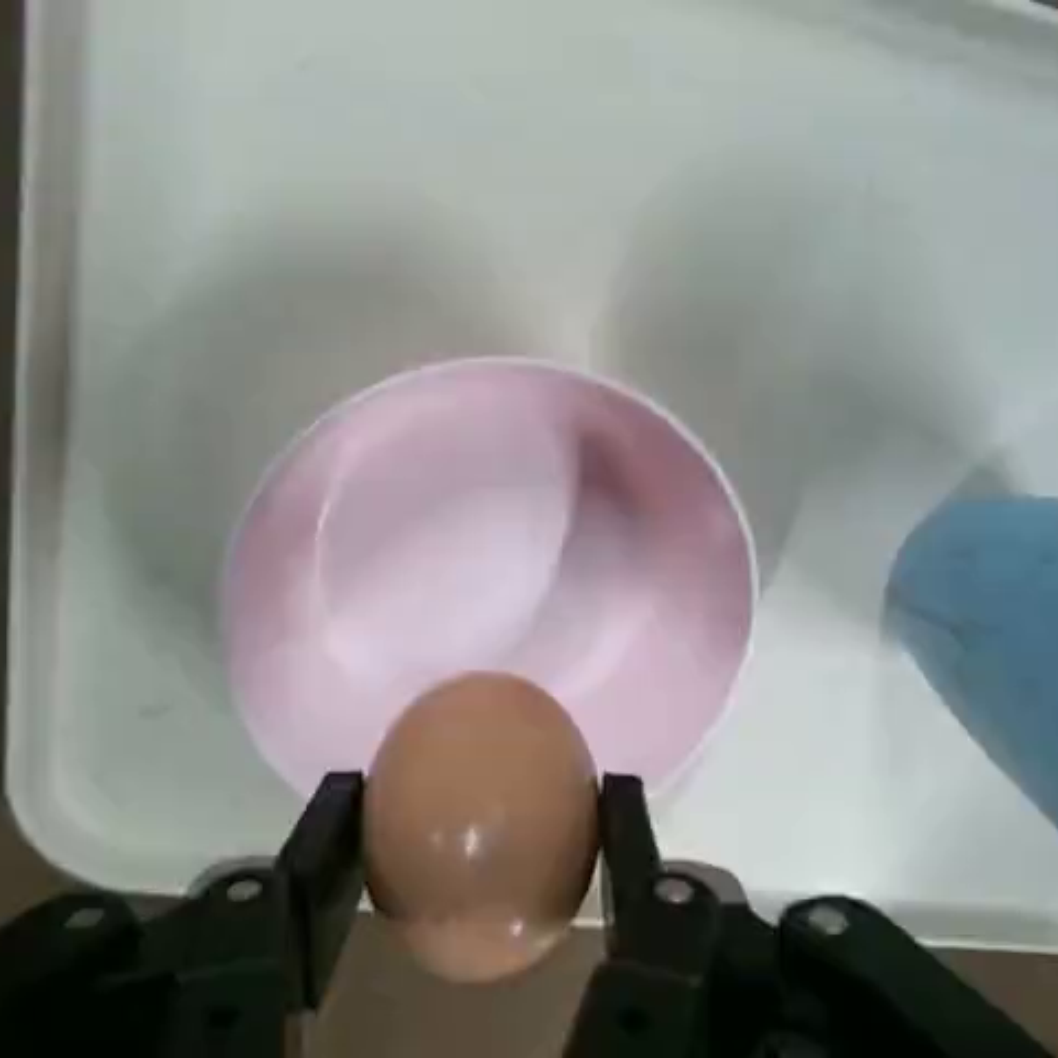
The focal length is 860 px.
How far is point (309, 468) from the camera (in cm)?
21.1
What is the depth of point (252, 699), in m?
0.20
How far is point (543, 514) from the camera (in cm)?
22.7
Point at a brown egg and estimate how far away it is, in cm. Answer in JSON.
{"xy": [479, 792], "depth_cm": 13.7}
